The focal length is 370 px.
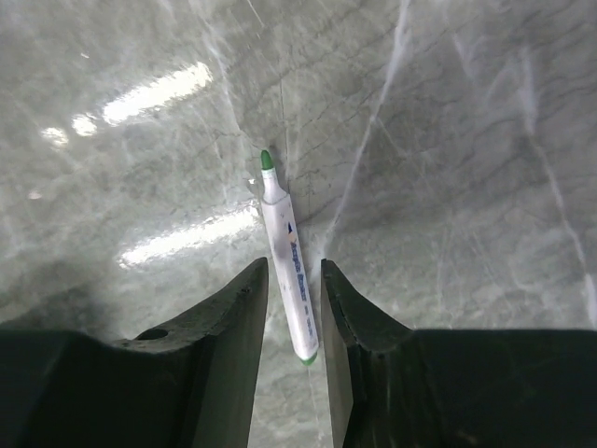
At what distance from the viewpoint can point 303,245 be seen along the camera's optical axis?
0.553ft

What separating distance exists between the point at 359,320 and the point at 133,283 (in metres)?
0.140

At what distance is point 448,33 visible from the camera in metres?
0.127

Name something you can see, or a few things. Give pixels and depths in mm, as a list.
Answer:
- grey marble table [466, 140]: 144 mm
- green-ended pen [283, 247]: 160 mm

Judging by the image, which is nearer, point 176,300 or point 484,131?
point 484,131

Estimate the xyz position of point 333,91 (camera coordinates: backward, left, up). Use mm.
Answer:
(-137, -10, 49)

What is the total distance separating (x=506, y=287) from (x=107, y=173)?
0.623 ft

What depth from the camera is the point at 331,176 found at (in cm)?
15.3

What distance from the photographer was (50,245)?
17.5cm

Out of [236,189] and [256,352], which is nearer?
[256,352]

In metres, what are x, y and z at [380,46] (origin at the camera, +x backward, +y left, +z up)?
(-0.129, -0.026, 0.063)

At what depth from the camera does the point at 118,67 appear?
13.6cm

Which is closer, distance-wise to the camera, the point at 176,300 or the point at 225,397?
the point at 225,397

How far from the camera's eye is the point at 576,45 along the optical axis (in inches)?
4.99

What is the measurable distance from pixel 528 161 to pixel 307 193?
90mm

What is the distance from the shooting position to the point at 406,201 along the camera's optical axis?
0.156 metres

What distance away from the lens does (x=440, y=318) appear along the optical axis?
0.185m

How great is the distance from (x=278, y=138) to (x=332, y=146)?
0.022 m
